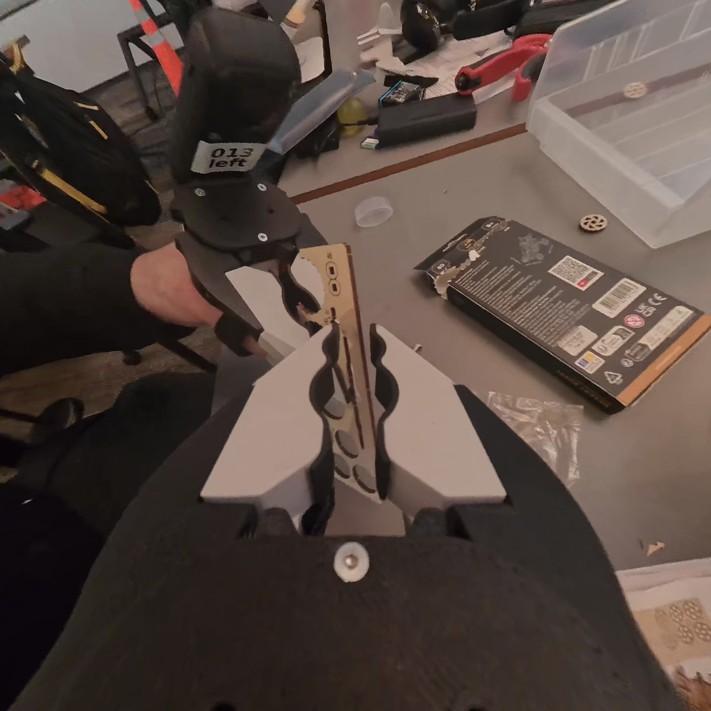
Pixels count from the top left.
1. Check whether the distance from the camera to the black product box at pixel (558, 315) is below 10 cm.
No
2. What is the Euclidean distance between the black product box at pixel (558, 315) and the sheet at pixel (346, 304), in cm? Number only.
17.9
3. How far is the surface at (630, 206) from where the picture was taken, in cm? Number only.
26.0
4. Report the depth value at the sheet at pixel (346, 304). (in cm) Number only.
15.4
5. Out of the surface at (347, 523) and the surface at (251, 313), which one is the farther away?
surface at (347, 523)
